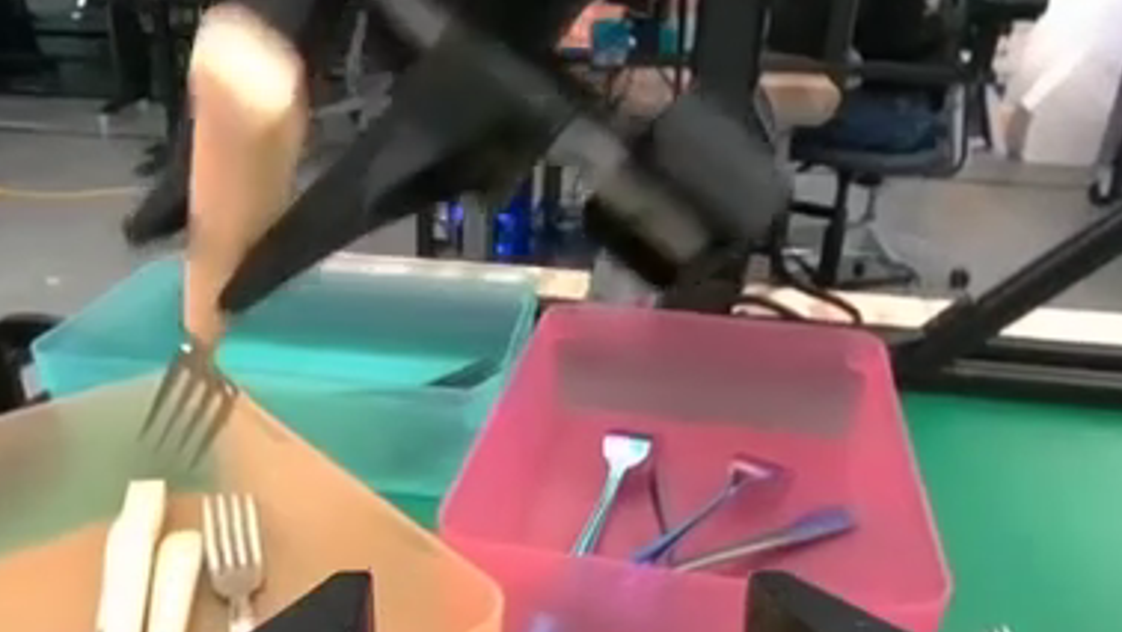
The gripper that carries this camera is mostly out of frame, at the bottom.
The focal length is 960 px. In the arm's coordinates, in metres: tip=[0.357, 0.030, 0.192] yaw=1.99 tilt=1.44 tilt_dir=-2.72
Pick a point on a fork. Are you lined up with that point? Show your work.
Fork: at (230, 514)
Going straight down, the gripper lands: below the picture
Offset right in the picture ≈ -0.126 m
Offset up in the picture ≈ 0.307 m
Picture right, in the arm's axes = (cos(yaw), sin(yaw)) = (cos(1.99), sin(1.99)) = (-0.407, 0.913)
Picture up, in the arm's axes = (-sin(yaw), cos(yaw)) = (-0.913, -0.407)
Move = offset right * picture right + offset up * picture up = -0.126 * (-0.407, 0.913) + 0.307 * (-0.913, -0.407) = (-0.229, -0.240) m
New position = tip + move = (0.357, 0.030) + (-0.229, -0.240) = (0.128, -0.210) m
Length of the move = sqrt((-0.229)^2 + (-0.240)^2) = 0.332 m
Lined up (within 0.02 m)? 0.332 >= 0.02, so no
